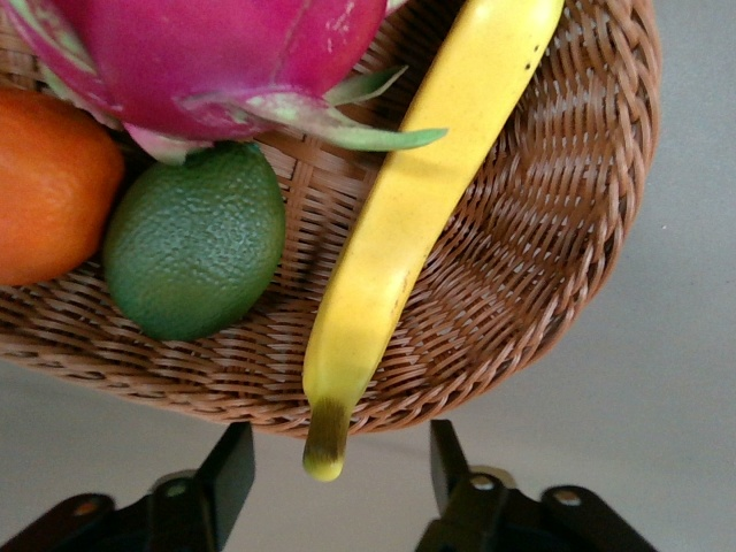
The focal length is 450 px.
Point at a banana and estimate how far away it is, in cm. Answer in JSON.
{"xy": [491, 51], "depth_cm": 14.4}
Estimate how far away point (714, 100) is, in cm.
22.6
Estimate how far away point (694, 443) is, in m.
0.314
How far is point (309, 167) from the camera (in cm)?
20.5
